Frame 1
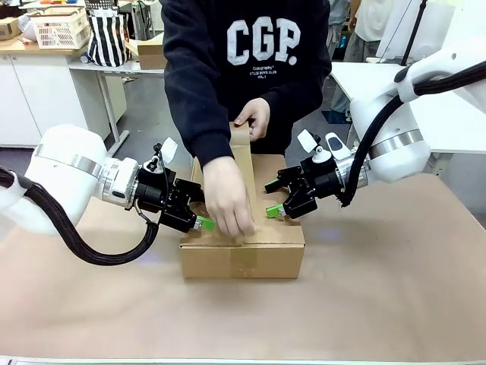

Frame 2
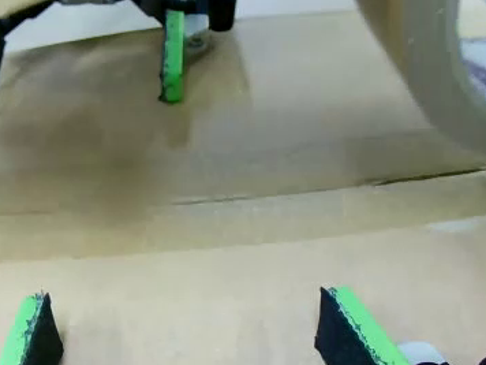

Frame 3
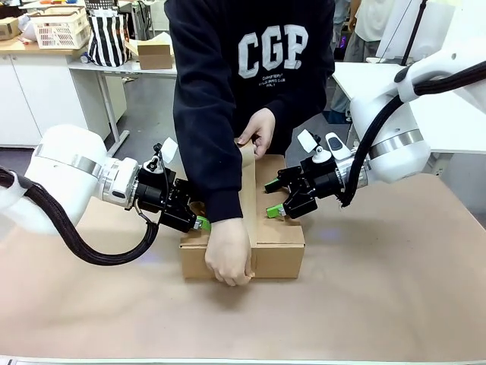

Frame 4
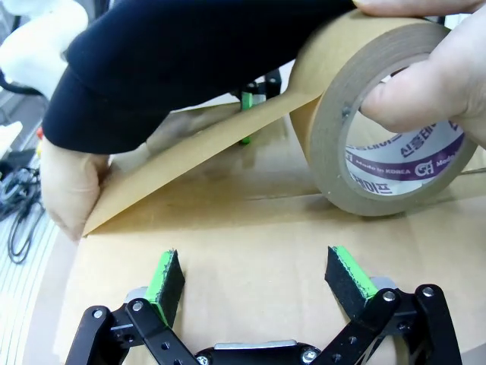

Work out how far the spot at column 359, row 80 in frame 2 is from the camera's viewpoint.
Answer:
The spot at column 359, row 80 in frame 2 sits about 9.1 inches away.
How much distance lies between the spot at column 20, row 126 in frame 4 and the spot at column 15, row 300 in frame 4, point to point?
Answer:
approx 23.9 inches
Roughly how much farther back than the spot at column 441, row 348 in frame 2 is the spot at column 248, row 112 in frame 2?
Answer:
Roughly 3.4 inches.
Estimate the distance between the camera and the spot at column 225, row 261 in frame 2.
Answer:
I'd estimate 6.3 inches.
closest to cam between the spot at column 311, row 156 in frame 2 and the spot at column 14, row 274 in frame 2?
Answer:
The spot at column 14, row 274 in frame 2 is closest.
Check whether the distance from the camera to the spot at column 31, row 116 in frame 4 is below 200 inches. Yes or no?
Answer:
yes
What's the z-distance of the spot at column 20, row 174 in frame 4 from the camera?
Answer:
Maybe 23.9 inches.
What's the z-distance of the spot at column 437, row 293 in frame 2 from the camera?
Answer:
Roughly 5.7 inches.
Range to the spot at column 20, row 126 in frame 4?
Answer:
The depth is 28.0 inches.
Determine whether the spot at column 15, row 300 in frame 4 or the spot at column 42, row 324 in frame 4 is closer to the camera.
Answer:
The spot at column 42, row 324 in frame 4 is nearer the lens.
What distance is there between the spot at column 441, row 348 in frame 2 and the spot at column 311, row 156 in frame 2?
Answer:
I'd say 3.6 inches.
